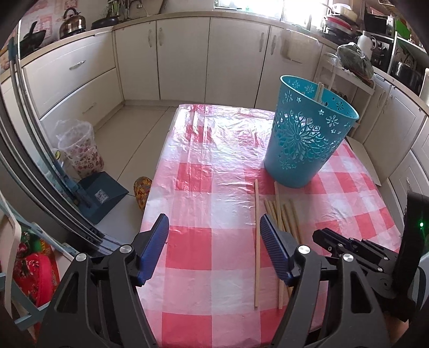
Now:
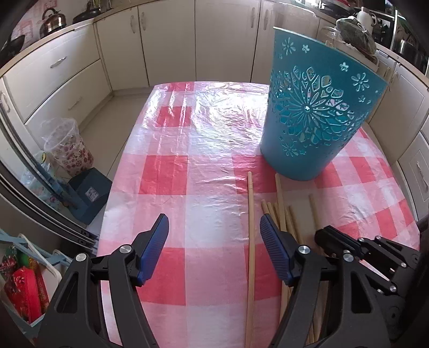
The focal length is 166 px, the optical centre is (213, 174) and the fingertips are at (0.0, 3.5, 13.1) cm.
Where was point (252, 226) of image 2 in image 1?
[257, 216]
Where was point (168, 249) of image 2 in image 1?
[199, 229]
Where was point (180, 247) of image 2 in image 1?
[208, 227]
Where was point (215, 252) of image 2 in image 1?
[233, 231]
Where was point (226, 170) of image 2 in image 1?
[239, 177]
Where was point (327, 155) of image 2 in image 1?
[312, 169]
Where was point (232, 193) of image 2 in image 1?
[243, 193]
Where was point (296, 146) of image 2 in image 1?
[290, 162]
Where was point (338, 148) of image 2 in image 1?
[320, 164]
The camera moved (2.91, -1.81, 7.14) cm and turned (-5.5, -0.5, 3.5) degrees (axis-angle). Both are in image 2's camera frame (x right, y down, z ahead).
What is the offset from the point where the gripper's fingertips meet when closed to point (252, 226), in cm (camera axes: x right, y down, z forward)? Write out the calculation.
Match in image 1: (257, 216)
Lens distortion: small
Without the rotation = (257, 216) rotated by (5.5, 0.5, -3.5) degrees = (260, 197)
Disparity in y = 197 − 226 = -29 px
Pixels from centre = 197 − 174 = 23 px
Depth = (focal length × move down − pixels from centre × move ahead) / disparity = (166 × (-1.81) − 23 × 7.14) / (-29) = (-300.46 − 164.22) / (-29) = -464.68 / (-29) = 16.0 cm
Right of the camera ≈ 4.0 cm
Down from the camera ≈ 5.4 cm
From the fingertips = (right, down, depth) − fingertips = (4.0, 5.4, 16.0) − (0.0, 3.5, 13.1) = (4.0, 1.9, 2.9) cm
If I closed now, would that point be between the fingertips? no
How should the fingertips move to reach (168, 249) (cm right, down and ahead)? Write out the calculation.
Match in image 1: (199, 229)
Lens distortion: too large to triangulate
Depth by eye ≈ 13.7 cm
Right of the camera ≈ -4.1 cm
Down from the camera ≈ 7.0 cm
From the fingertips = (right, down, depth) − fingertips = (-4.1, 7.0, 13.7) − (0.0, 3.5, 13.1) = (-4.1, 3.5, 0.6) cm
If I closed now, would that point be between the fingertips? no
